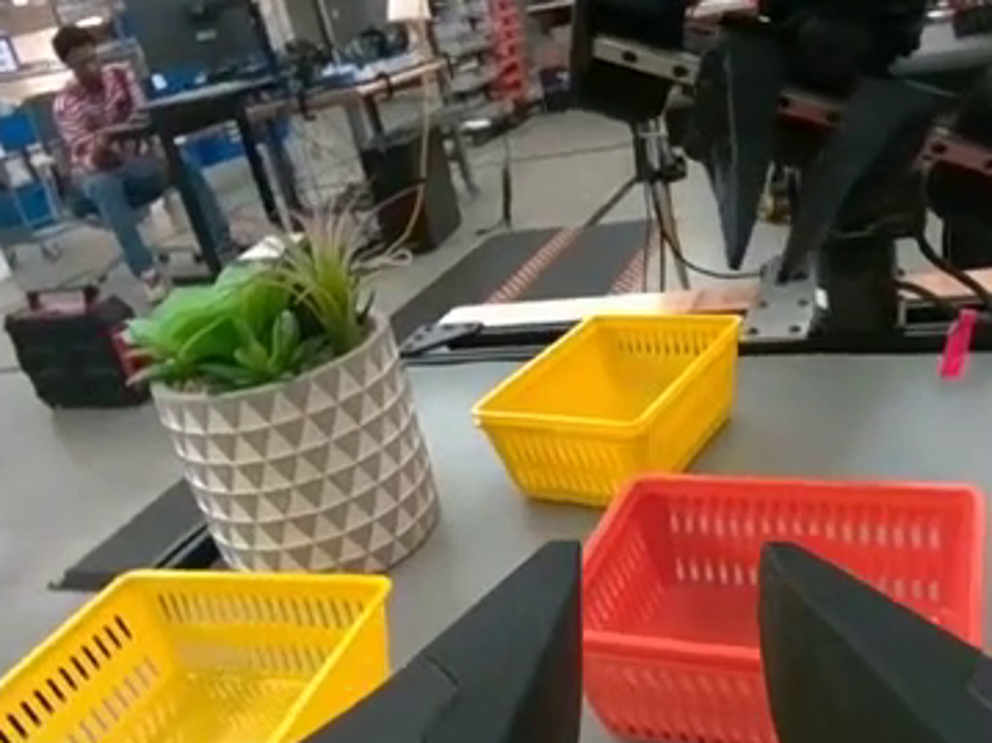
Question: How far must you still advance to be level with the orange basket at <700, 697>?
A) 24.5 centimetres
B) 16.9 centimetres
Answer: B)

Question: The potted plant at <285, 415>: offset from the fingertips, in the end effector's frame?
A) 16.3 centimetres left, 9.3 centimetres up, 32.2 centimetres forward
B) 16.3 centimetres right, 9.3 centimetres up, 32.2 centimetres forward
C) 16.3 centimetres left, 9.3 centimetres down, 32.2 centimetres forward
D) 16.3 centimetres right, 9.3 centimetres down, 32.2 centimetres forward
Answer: C)

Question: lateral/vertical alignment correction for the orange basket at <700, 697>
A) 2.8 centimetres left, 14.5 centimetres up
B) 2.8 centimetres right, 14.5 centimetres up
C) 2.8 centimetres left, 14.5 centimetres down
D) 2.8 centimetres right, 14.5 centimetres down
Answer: D)

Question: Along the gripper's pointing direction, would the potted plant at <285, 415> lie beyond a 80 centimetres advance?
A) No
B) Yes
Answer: A)

